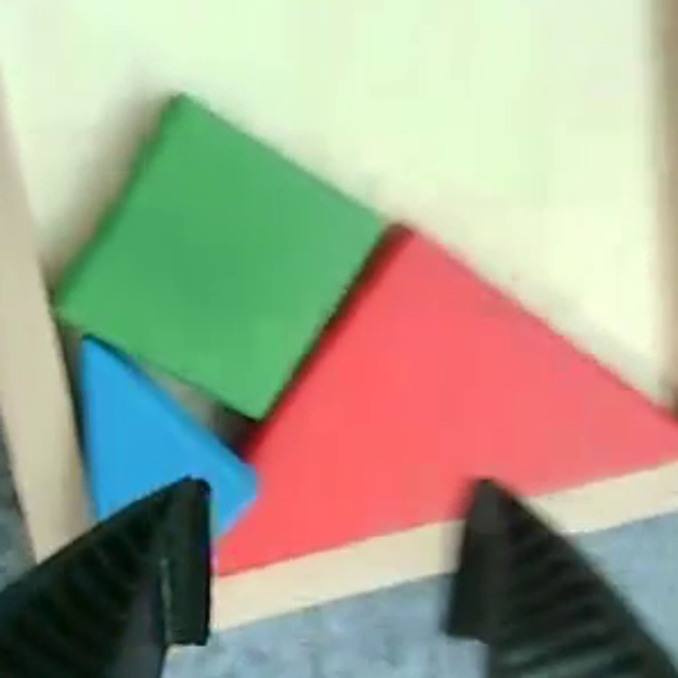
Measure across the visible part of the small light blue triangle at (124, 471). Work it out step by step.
Actual size: about 2.0 cm
Endpoints: (92, 509), (181, 405)
Size in the image = sqrt((181 - 92)^2 + (509 - 405)^2) = 137 px
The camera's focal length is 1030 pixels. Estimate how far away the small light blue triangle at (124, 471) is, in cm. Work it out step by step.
Distance from the camera = focal length * actual size / size in the image = 1030 * 2.0 / 137 = 15.0 cm
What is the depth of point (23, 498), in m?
0.150
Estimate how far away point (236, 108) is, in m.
0.149
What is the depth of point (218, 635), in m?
0.172
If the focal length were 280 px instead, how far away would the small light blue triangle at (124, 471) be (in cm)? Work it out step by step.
Distance from the camera = focal length * actual size / size in the image = 280 * 2.0 / 137 = 4.1 cm
